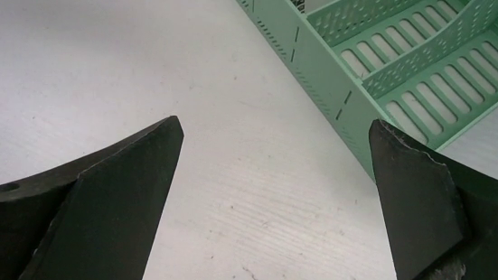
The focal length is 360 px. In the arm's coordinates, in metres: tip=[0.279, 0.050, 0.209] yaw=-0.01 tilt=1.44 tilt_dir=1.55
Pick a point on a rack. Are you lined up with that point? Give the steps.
Rack: pixel (298, 56)
Where the gripper would land if lowered straight down: (261, 221)
Gap right in the image ≈ 0.029 m
Gap up in the image ≈ 0.152 m
Image right, in the arm's axes = (cos(yaw), sin(yaw)) = (cos(-0.01), sin(-0.01)) = (1.000, -0.010)
Image up, in the arm's axes = (-sin(yaw), cos(yaw)) = (0.010, 1.000)
Move = gap right × image right + gap up × image up = 0.029 × (1.000, -0.010) + 0.152 × (0.010, 1.000) = (0.031, 0.152) m
Goal = tip + move = (0.279, 0.050) + (0.031, 0.152) = (0.310, 0.202) m
Length of the move = √(0.031² + 0.152²) = 0.155 m
Lined up (within 0.02 m)? 0.155 ≥ 0.02, so no
